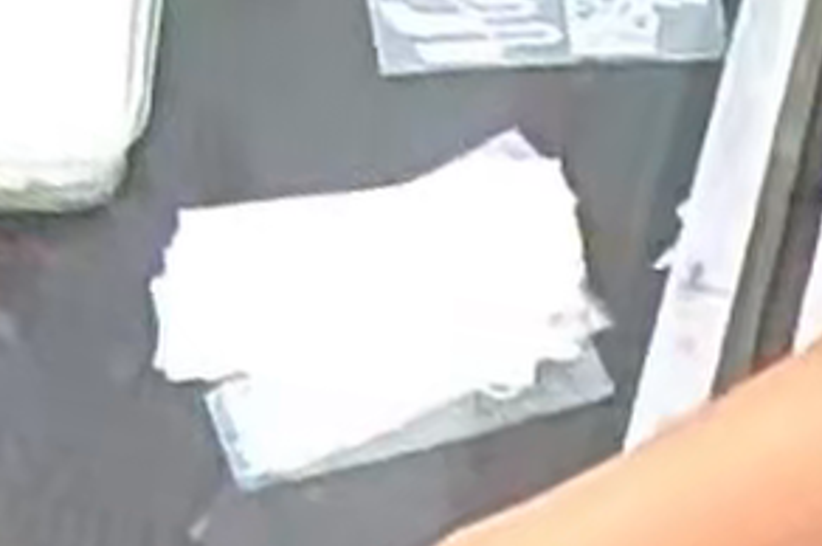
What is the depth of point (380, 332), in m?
0.550
